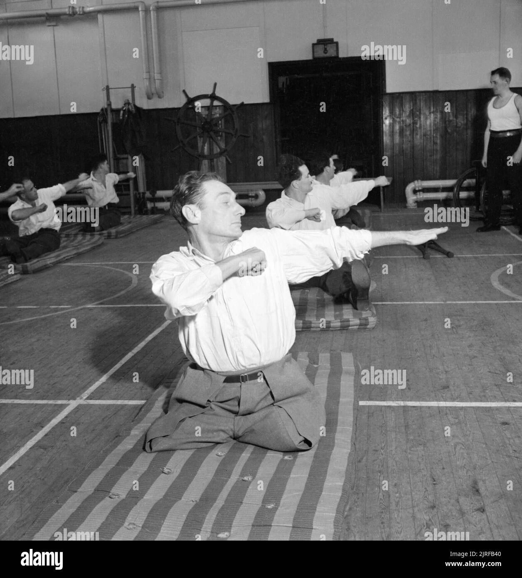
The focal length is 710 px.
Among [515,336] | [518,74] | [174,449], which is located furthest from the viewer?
[518,74]

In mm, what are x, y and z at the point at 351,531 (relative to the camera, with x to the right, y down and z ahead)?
(266, 715, 2102)

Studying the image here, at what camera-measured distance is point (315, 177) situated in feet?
18.5

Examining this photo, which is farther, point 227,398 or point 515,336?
point 515,336

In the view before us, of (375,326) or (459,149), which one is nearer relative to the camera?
(375,326)

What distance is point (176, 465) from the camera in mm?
2395

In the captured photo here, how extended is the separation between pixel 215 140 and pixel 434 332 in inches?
252

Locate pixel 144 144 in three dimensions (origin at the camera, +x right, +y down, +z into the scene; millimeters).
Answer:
(-1748, -2164, 10656)

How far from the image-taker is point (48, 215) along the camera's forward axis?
7.44 m

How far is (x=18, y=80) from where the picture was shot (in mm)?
11336

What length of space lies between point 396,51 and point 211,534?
9582 millimetres

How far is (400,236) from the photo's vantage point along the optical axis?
2400 millimetres

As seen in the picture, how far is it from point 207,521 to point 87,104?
33.3 feet

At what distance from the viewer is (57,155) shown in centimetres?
1145

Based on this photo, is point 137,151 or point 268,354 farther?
point 137,151

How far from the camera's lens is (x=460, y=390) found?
10.6 feet

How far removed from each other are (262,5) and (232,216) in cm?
893

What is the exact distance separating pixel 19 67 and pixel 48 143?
1.27 metres

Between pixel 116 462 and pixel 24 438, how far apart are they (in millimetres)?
747

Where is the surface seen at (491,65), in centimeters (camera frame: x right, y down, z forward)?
(331, -321, 1023)

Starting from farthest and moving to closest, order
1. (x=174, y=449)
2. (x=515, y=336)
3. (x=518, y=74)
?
(x=518, y=74)
(x=515, y=336)
(x=174, y=449)

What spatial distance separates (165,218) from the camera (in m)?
10.4

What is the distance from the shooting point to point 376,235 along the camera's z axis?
2486mm
